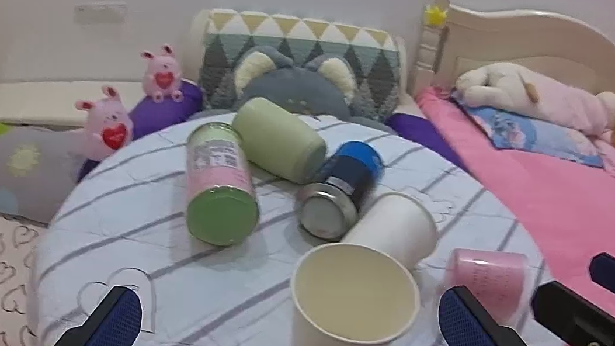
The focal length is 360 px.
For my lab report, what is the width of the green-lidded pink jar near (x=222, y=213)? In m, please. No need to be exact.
around 0.06 metres
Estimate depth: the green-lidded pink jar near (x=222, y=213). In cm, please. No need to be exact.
around 30 centimetres
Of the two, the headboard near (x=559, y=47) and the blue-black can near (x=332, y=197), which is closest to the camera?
the blue-black can
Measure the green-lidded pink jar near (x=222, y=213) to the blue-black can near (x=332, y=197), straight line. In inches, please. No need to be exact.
around 4 inches
